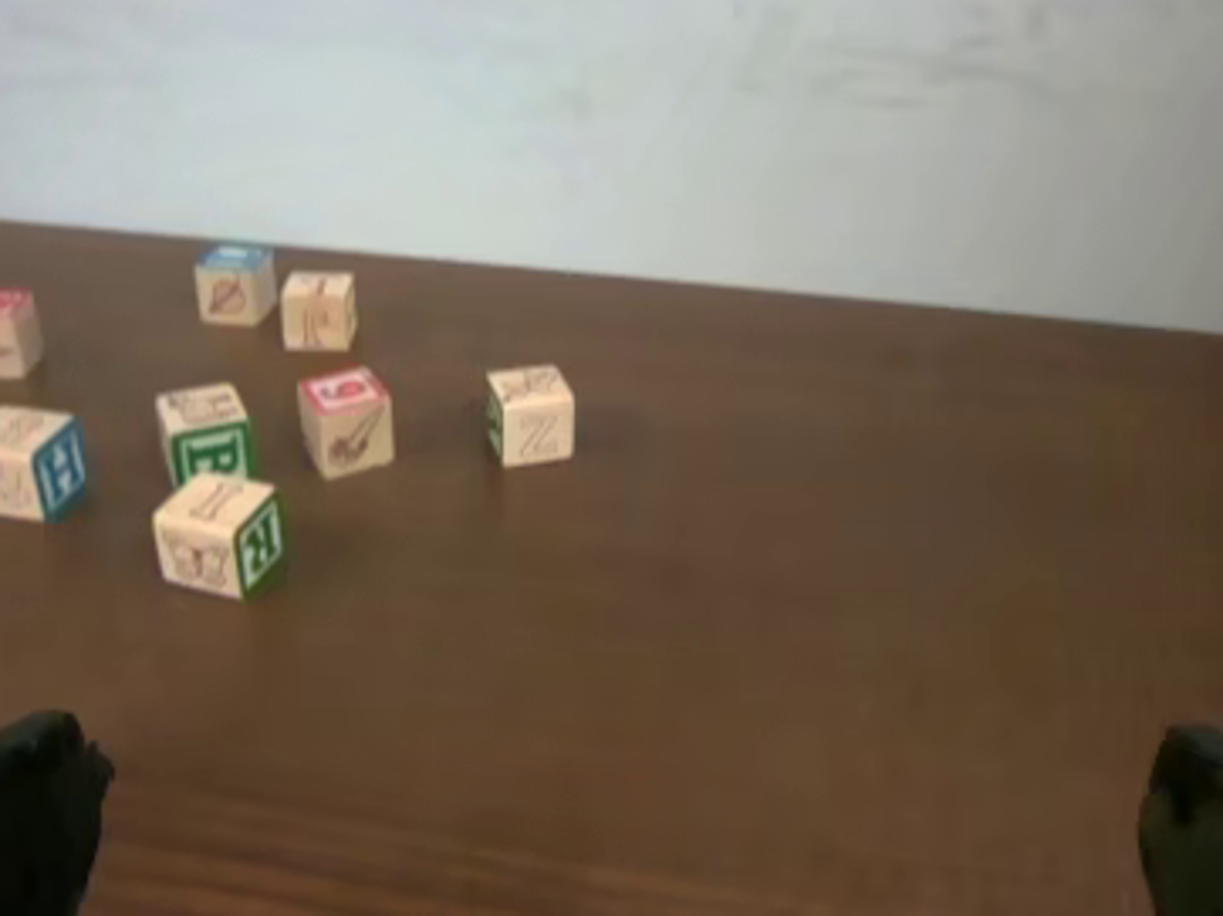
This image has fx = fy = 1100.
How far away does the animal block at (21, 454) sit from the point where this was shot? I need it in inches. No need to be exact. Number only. 15
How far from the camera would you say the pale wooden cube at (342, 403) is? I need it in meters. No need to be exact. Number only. 0.43
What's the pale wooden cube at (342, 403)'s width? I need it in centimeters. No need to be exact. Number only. 3
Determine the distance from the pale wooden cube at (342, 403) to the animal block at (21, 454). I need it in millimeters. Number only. 115
